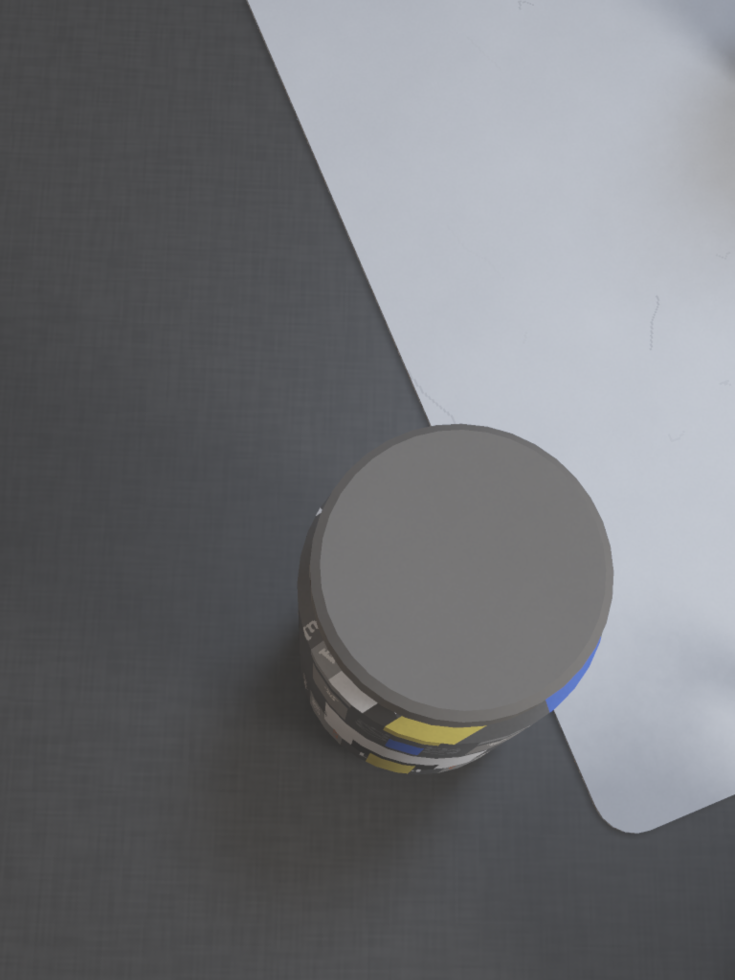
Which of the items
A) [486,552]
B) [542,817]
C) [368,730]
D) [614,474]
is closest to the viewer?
[486,552]

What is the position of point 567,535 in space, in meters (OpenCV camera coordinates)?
(0.040, 0.009, 0.268)

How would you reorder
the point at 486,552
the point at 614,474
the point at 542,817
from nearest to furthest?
1. the point at 486,552
2. the point at 542,817
3. the point at 614,474

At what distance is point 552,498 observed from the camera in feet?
0.88

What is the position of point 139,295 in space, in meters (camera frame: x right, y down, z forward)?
(-0.071, -0.060, 0.411)

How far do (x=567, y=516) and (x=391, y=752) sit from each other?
3.27 inches

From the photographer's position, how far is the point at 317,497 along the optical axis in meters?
0.40

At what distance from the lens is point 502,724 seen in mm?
274

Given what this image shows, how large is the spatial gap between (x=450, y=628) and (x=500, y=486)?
1.22 inches

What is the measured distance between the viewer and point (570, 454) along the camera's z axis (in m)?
0.40

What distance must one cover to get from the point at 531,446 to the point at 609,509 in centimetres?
13.0

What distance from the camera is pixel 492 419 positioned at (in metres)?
0.40

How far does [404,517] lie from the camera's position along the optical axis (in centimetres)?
26.7

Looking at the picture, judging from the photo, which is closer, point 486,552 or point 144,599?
point 486,552

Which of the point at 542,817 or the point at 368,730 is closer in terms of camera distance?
the point at 368,730

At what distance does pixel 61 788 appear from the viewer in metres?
0.37

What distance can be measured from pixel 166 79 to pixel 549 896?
0.28 m

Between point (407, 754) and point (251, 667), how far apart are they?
0.08 meters

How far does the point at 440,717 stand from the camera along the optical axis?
258mm

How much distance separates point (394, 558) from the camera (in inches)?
10.42

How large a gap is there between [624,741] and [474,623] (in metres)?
0.14

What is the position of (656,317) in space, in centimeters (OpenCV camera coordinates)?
(9.0, -5.4, 41.4)

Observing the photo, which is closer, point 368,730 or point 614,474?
point 368,730
